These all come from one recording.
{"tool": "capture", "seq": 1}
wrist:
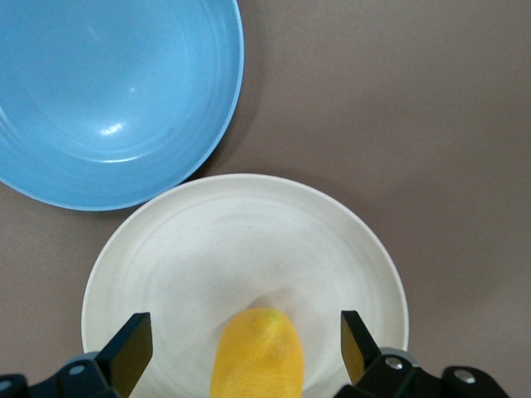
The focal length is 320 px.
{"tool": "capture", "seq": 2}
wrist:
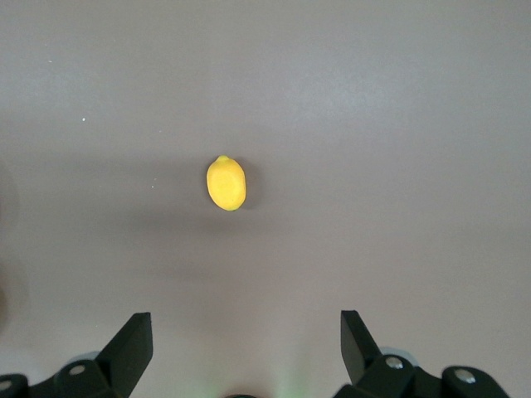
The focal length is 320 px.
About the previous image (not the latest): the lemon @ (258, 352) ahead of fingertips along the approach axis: 0.017 metres
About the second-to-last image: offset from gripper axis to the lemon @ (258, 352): 0.006 metres right, 0.030 metres down
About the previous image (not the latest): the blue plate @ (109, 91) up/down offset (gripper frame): 0.126 metres up
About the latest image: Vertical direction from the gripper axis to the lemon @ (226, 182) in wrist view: up
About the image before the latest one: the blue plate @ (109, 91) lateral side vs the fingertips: left
